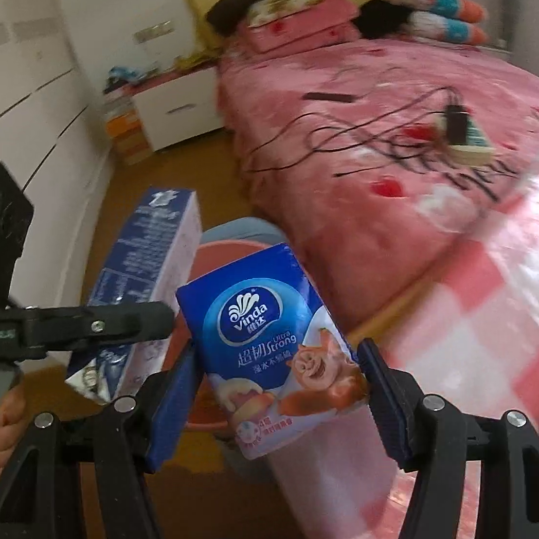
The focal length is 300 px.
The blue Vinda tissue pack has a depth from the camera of 9.7 cm.
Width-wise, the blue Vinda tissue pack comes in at 5.0 cm.
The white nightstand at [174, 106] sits 144.0 cm from the camera.
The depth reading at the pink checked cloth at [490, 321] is 15.8 cm.
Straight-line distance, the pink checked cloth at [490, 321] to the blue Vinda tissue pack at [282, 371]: 14.6 cm.
